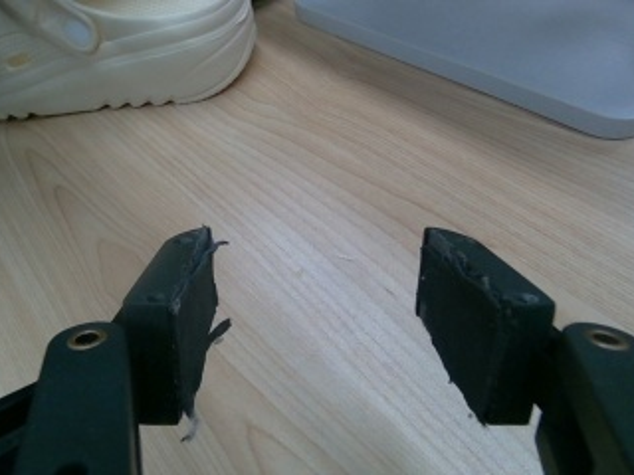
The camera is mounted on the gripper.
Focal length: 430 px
range the surface at 347,365 to the surface at 102,285 = 126 mm
foreground pick, the surface at 111,287 vs the surface at 62,173 = the surface at 111,287
the surface at 349,454 vs the surface at 14,30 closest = the surface at 349,454
the surface at 347,365-the surface at 102,285 closer to camera = the surface at 347,365
the surface at 464,404 camera depth = 162 mm
measured distance the surface at 14,30 to the surface at 349,454 = 299 mm
Euclidean distance the surface at 111,287 to the surface at 62,173 = 99 mm
